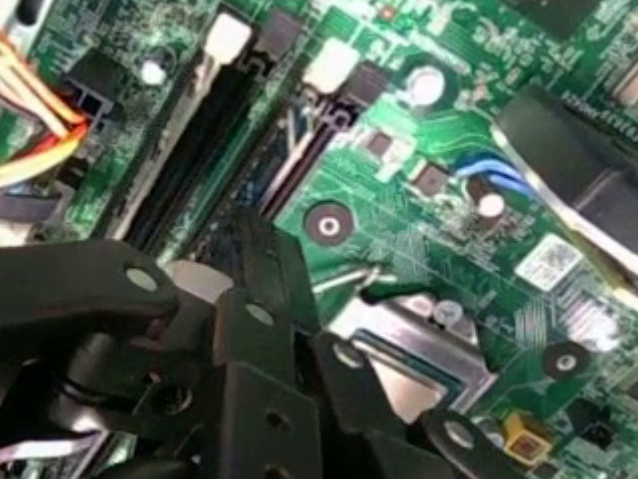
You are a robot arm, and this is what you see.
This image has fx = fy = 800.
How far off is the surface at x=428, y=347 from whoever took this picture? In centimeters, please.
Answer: Roughly 21.0 cm.
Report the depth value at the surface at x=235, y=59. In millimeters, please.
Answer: Roughly 162 mm.
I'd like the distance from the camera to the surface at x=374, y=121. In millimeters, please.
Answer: Roughly 187 mm.
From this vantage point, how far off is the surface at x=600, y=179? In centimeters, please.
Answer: Roughly 12.5 cm.
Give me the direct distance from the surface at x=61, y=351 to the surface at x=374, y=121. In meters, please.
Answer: Roughly 0.103 m.
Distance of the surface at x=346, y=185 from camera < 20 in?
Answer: Yes.
